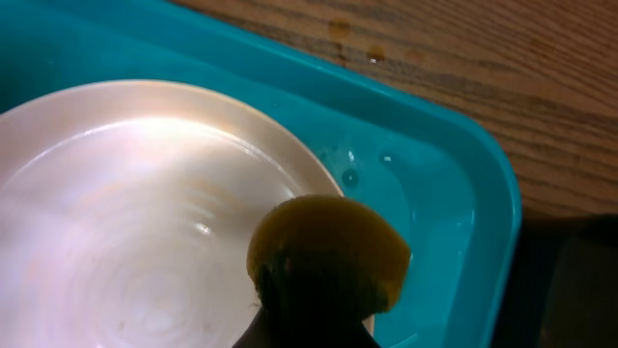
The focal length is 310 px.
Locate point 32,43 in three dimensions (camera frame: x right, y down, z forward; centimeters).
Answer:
(-12.2, -5.7, 13.8)

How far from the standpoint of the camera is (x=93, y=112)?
0.136m

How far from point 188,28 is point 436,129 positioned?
0.419ft

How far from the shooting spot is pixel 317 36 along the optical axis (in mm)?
159

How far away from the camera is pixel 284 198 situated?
14.7cm

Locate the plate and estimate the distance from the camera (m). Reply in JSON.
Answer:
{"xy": [146, 213], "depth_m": 0.139}

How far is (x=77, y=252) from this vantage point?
0.445 ft

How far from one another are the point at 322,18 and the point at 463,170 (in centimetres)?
10.7

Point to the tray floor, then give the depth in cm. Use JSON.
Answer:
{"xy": [435, 194], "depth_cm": 16.0}

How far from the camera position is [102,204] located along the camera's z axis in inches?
5.42

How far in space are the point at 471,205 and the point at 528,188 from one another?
0.125 feet

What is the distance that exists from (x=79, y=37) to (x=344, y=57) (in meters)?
0.124

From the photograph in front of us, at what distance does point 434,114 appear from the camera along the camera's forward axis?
0.494 feet

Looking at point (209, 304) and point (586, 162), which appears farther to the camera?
point (586, 162)

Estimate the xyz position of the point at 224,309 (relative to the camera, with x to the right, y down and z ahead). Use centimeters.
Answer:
(-3.7, 6.2, 14.2)

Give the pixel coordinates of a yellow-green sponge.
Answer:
(328, 252)

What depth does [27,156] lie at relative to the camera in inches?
5.28

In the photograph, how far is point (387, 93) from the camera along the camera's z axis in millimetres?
147

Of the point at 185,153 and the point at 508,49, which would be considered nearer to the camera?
the point at 185,153
